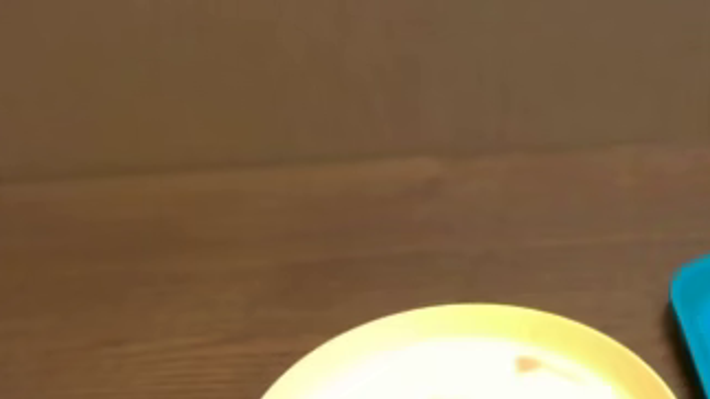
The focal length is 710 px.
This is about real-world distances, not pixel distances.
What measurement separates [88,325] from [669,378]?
343 millimetres

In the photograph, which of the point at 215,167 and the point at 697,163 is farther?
the point at 215,167

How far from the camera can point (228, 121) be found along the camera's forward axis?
0.653 meters

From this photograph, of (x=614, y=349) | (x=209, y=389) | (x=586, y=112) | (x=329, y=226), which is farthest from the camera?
(x=586, y=112)

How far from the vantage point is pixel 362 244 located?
49.8 centimetres

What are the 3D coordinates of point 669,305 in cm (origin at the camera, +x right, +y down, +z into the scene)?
(17.7, 5.9, 38.4)

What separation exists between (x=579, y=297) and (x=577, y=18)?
257 millimetres

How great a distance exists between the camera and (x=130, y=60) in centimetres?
64.5

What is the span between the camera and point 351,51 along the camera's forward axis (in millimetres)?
606

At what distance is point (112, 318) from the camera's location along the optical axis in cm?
45.9

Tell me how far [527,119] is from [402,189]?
0.127 metres

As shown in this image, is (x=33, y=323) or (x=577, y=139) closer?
(x=33, y=323)

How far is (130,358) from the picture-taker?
41.6cm

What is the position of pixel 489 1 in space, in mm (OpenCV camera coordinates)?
(107, -156, 569)

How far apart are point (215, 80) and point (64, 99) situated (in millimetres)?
147

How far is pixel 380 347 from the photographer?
1.165ft

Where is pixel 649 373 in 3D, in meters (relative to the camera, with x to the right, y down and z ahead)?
(0.127, 0.075, 0.294)

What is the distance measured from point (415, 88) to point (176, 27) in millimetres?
208

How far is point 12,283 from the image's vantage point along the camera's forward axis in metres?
0.522

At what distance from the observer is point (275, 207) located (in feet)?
1.885

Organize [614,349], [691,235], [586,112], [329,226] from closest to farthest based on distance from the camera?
[614,349] < [691,235] < [329,226] < [586,112]

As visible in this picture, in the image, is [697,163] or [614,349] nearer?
[614,349]

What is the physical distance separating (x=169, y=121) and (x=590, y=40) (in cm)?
37.1
